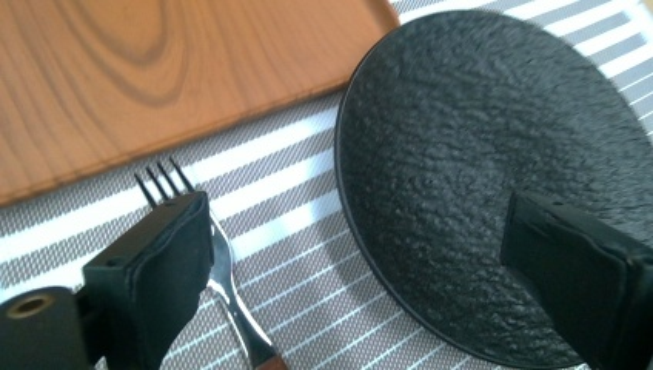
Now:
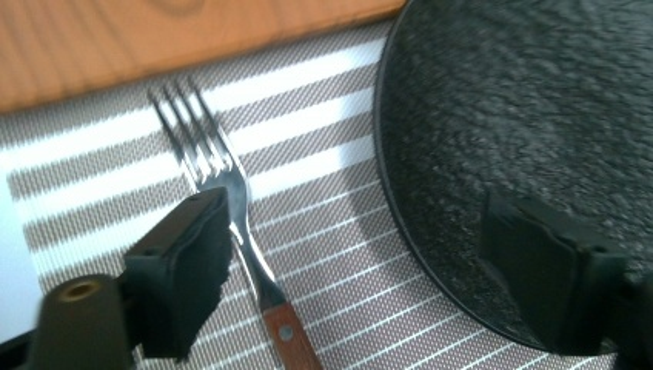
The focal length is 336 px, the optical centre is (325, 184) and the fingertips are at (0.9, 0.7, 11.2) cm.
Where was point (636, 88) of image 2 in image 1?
[553, 125]
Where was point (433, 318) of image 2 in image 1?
[418, 353]
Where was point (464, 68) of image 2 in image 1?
[409, 123]
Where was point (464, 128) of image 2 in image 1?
[417, 174]
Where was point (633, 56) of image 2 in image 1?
[545, 100]
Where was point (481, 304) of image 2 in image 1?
[458, 331]
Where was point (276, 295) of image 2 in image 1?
[266, 349]
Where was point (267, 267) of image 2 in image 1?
[255, 323]
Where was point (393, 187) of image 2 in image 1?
[361, 232]
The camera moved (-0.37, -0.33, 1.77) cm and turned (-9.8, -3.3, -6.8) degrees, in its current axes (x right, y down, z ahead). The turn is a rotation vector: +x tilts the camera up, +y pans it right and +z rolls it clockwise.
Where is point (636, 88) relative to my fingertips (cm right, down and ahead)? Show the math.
Same point in image 1: (553, 125)
Lens distortion: small
Without the rotation = (553, 125) rotated by (9.8, 3.3, 6.8) degrees = (602, 91)
Parallax in x = 602 - 636 = -34 px
Pixels from centre = 602 - 325 = 277 px
Depth = (focal length * move right - pixels from centre * move ahead) / parallax = (336 * (-0.37) - 277 * 1.77) / (-34) = (-124.32 - 490.29) / (-34) = -614.61 / (-34) = 18.1 cm
Right of the camera = (x - centre x) * depth / focal length = (636 - 325) * 18.1 / 336 = 16.8 cm
Down from the camera = (y - centre y) * depth / focal length = (88 - 184) * 18.1 / 336 = -5.2 cm
From the fingertips = (right, down, depth) - fingertips = (16.8, -5.2, 18.1) - (0.9, 0.7, 11.2) = (15.9, -5.9, 6.9) cm
Would the fingertips close on that exact spot? no
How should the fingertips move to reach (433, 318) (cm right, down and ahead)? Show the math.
Same point in image 1: (418, 353)
Lens distortion: small
Without the rotation = (418, 353) rotated by (9.8, 3.3, 6.8) degrees = (415, 298)
Parallax in y = 298 - 318 = -20 px
Pixels from centre = 298 - 184 = 114 px
Depth = (focal length * move down - pixels from centre * move ahead) / parallax = (336 * (-0.33) - 114 * 1.77) / (-20) = (-110.88 - 201.78) / (-20) = -312.66 / (-20) = 15.6 cm
Right of the camera = (x - centre x) * depth / focal length = (433 - 325) * 15.6 / 336 = 5.0 cm
Down from the camera = (y - centre y) * depth / focal length = (318 - 184) * 15.6 / 336 = 6.2 cm
From the fingertips = (right, down, depth) - fingertips = (5.0, 6.2, 15.6) - (0.9, 0.7, 11.2) = (4.1, 5.5, 4.4) cm
Would the fingertips close on that exact spot? no
